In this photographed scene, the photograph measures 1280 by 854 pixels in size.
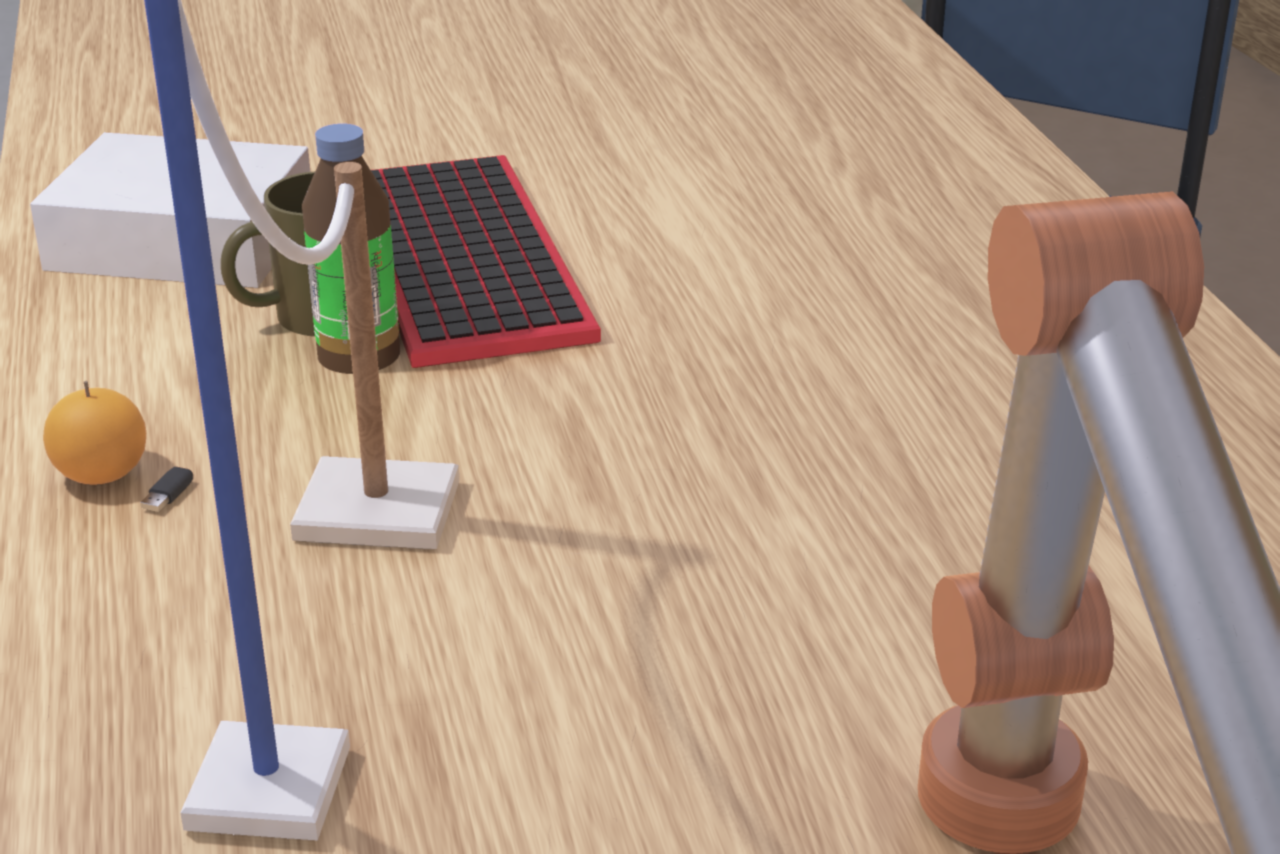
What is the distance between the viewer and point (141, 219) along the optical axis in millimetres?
1345

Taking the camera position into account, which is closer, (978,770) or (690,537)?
(978,770)

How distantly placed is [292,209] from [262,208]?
485 millimetres

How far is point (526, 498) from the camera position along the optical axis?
3.705 feet

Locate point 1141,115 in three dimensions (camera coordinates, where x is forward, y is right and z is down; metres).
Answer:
(2.549, 0.675, -0.419)

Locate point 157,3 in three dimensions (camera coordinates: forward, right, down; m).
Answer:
(0.702, -0.179, -0.157)

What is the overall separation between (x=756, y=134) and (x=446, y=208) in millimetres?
306

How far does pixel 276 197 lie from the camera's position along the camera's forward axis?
4.252 ft

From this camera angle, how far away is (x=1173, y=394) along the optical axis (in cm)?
68.3

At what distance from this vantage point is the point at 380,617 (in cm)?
103.1

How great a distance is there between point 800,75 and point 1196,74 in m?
0.98

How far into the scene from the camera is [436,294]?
131.5 cm

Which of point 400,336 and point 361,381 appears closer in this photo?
point 361,381

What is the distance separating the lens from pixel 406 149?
157.1 centimetres

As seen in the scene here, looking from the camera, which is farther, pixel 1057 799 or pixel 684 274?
pixel 684 274

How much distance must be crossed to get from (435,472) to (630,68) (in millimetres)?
707

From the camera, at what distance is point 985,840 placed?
87.1 cm
